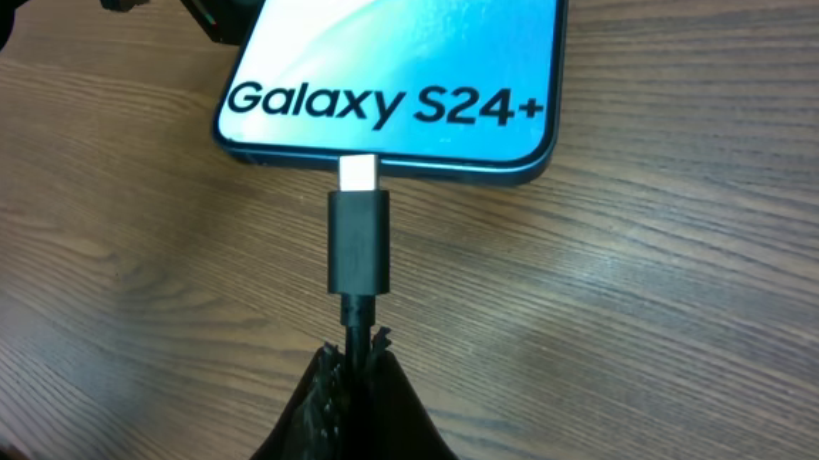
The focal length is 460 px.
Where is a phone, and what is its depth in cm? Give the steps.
Position in the image: (401, 63)
Opposite edges: (243, 46), (561, 69)
Span in the image = √((561 - 243)² + (69 - 46)²) = 319 px
Real span ≈ 7.2 cm
Depth = focal length × real span / span in the image = 460 × 7.2 / 319 = 10.4 cm
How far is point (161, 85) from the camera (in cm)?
44.8
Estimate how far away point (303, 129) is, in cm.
9.8
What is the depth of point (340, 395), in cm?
7.1
